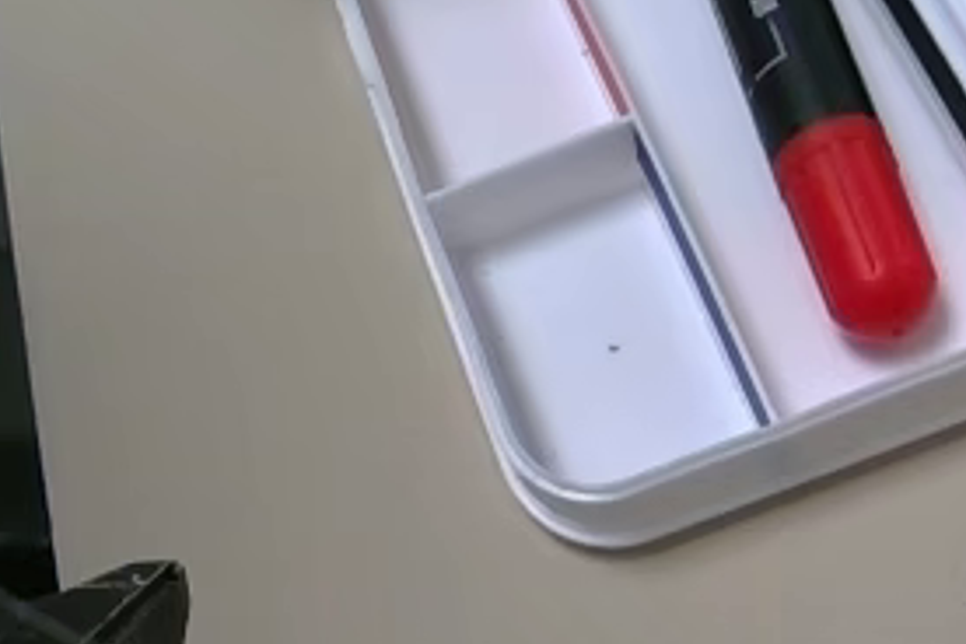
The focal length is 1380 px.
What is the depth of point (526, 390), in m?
0.216
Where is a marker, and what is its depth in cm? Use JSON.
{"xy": [824, 138], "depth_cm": 20.9}
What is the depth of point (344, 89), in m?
0.249
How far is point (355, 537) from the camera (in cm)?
21.4
